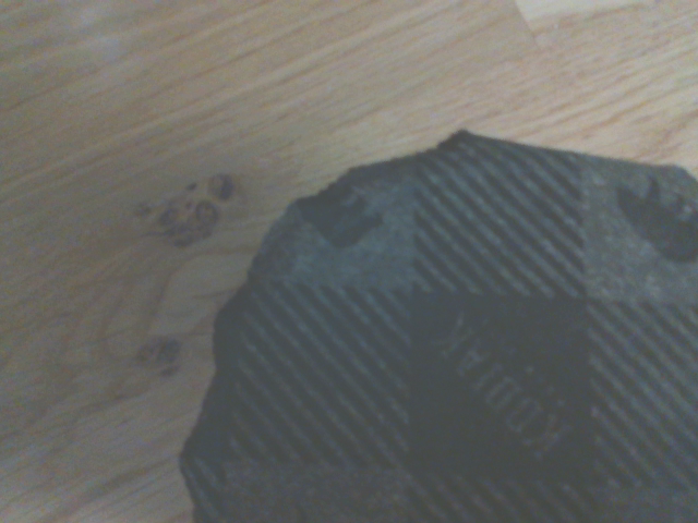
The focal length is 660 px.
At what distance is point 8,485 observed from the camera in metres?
0.164

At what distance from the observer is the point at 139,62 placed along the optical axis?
19.6 cm

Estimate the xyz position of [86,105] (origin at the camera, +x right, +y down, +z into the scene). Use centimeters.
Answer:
(-7.5, -4.6, 19.2)

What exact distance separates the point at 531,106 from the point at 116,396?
139 mm

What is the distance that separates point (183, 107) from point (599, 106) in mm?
120

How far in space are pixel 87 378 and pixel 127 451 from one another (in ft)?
0.070

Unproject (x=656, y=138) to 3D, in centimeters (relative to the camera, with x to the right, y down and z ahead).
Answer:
(8.8, -3.5, 19.0)

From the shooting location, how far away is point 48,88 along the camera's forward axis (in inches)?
7.62

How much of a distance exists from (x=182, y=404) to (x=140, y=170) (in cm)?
6.7

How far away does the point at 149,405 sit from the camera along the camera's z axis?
169mm

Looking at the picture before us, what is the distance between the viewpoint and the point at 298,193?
7.28 inches

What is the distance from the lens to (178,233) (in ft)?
0.594

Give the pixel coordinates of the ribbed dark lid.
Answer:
(458, 360)

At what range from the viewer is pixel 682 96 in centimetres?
19.4

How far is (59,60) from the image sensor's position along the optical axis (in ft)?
0.644
